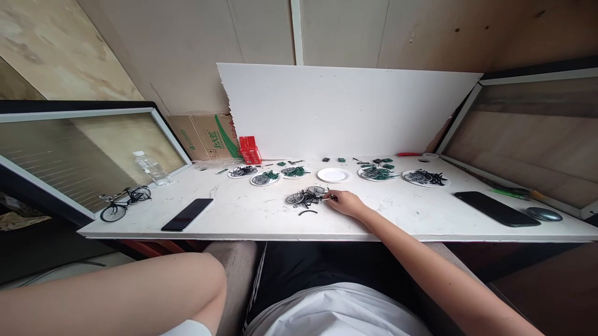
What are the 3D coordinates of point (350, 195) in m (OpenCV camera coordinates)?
(0.160, 0.108, 0.447)

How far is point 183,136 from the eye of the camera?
0.879 metres

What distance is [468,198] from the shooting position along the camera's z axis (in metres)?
0.483

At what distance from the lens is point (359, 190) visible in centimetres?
54.9

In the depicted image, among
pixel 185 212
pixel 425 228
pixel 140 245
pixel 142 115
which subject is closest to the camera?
pixel 425 228

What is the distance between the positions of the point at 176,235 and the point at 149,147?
685 millimetres

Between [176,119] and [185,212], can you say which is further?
[176,119]

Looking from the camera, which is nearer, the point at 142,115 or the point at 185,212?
the point at 185,212

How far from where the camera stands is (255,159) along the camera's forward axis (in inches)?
33.48

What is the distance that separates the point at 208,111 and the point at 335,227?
89.3 centimetres

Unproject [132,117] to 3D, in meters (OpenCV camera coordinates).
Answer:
(-0.797, -0.329, 0.703)

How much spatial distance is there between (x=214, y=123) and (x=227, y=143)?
0.483 ft

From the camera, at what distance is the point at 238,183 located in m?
0.678

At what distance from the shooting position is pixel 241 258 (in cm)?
44.3

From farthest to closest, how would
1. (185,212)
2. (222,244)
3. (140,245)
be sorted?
(140,245) → (185,212) → (222,244)

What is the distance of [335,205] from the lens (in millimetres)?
439

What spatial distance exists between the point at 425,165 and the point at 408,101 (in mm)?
404

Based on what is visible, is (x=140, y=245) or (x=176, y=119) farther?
(x=176, y=119)

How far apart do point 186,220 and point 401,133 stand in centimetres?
105.8

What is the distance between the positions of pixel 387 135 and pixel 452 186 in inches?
16.10

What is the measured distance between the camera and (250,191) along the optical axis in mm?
608

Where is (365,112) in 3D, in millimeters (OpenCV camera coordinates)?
(315, -350, 686)

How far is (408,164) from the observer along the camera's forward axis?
747mm
